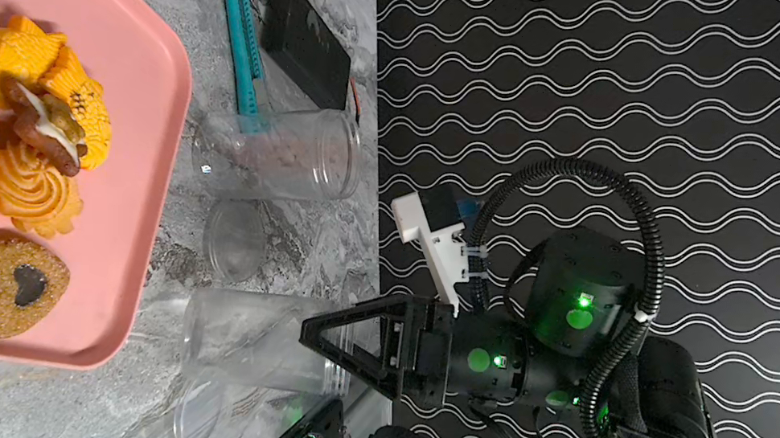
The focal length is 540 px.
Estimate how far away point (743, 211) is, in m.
0.657
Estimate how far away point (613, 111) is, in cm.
70.8
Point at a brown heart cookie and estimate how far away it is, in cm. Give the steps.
Pixel: (18, 273)
Opposite edges: (18, 237), (24, 330)
Size in the image = √((24 − 18)² + (330 − 237)²) = 93 px
True size ≈ 4.6 cm
Distance from the camera = focal length × true size ÷ size in the image = 540 × 4.6 ÷ 93 = 26.7 cm
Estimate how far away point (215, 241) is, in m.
0.449
